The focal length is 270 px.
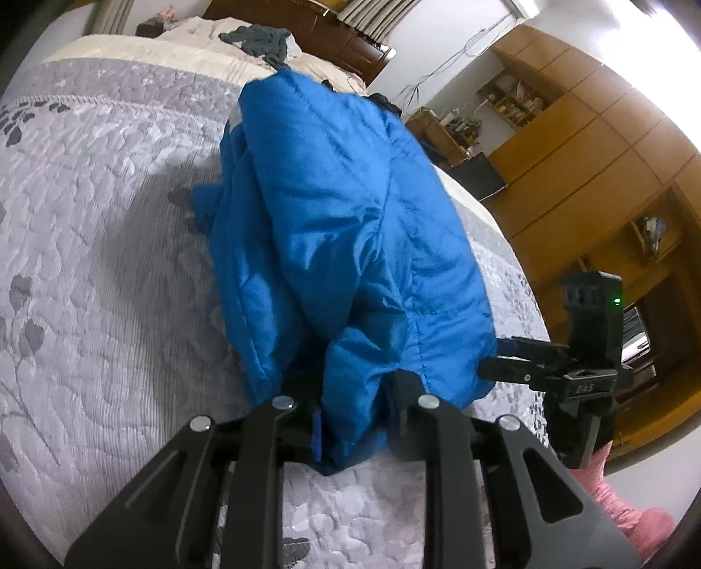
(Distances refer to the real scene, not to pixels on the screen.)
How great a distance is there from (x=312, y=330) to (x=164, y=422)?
0.103m

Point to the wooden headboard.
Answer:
(350, 39)

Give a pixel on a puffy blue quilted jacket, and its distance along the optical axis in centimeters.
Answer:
[350,210], 12.2 centimeters

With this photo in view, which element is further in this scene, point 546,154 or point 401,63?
point 401,63

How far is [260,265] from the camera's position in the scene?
0.397 ft

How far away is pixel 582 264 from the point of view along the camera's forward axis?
4.396ft

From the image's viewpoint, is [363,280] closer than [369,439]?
No

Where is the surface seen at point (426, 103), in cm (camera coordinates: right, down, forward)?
(91.5, -229.3, 264.8)

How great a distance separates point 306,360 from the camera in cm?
11.9

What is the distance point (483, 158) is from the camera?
1.921 m

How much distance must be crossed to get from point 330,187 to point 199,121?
0.808 ft

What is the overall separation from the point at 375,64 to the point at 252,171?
2975 millimetres

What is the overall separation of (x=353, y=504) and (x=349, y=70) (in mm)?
3038

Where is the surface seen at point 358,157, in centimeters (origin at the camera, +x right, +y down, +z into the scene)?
(0.4, -7.7, 14.6)

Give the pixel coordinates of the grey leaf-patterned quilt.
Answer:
[96, 272]

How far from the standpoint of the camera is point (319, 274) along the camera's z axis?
0.379 feet

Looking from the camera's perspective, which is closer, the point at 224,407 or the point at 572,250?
the point at 224,407

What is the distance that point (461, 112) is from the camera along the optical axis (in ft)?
8.864

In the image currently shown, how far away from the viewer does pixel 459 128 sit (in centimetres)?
280.8

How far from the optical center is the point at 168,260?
0.156 metres
